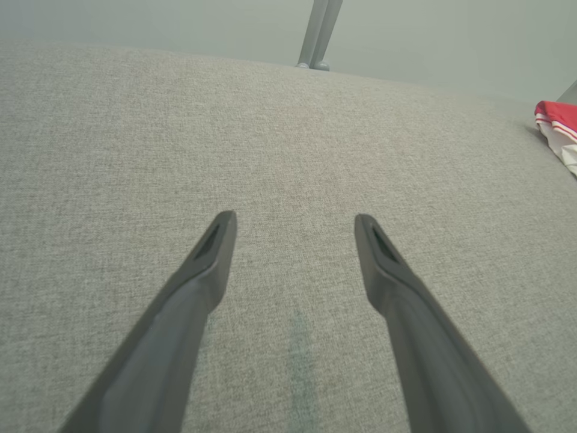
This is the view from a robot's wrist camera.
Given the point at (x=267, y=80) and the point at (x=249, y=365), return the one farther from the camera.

the point at (x=267, y=80)

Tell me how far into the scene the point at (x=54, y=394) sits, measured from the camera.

10.8cm

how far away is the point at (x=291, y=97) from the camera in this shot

27.4cm

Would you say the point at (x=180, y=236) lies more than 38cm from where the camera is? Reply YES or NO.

NO

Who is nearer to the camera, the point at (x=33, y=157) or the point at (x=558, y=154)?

the point at (x=33, y=157)

